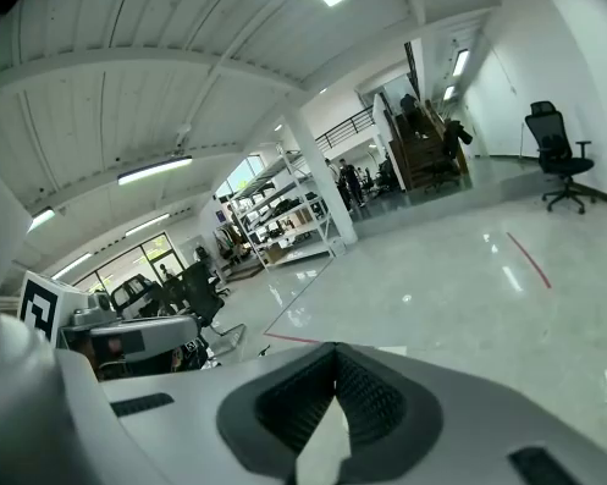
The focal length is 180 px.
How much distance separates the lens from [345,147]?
25.498ft

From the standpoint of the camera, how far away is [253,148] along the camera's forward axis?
370.8 cm

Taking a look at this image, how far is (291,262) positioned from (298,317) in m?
2.346

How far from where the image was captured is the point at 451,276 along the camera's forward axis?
1.134 metres

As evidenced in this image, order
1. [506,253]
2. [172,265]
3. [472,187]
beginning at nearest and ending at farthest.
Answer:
[506,253], [472,187], [172,265]

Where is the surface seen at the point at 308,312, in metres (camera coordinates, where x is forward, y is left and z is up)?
(1.798, -0.037, -0.702)

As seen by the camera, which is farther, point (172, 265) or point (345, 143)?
point (345, 143)

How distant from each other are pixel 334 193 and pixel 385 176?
9.700 ft

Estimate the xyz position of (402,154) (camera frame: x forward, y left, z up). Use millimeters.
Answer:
(3911, -2327, 2203)

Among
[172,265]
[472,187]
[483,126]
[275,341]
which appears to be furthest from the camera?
[172,265]

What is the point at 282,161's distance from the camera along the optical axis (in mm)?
3025

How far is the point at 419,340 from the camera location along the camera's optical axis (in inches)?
33.03

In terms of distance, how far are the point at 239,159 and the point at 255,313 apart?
3333 mm

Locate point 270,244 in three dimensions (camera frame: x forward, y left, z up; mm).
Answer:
(3841, 680, -47)

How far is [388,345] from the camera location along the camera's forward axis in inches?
36.72

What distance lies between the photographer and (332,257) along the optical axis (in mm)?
3022

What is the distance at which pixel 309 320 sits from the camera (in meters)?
1.634

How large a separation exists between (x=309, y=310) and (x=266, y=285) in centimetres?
174.6

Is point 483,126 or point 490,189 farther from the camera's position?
point 483,126

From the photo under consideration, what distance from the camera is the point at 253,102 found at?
2.599m

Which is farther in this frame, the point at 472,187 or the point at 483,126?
the point at 483,126

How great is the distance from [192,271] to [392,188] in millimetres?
5304

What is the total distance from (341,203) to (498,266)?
251.9cm
